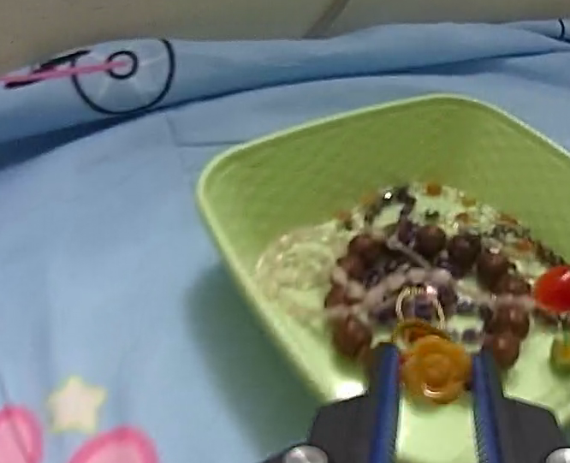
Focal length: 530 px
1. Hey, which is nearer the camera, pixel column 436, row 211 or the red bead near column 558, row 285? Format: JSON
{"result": "red bead near column 558, row 285"}
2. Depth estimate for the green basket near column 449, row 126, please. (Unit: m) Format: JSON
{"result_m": 0.28}
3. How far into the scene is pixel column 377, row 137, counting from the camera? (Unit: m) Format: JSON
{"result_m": 0.27}
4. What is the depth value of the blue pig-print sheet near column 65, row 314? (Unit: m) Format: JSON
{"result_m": 0.23}
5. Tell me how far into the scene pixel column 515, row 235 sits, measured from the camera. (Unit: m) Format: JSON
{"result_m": 0.24}
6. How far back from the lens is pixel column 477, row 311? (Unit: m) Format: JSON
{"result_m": 0.22}
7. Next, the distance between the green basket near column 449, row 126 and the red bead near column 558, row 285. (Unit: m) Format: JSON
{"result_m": 0.16}
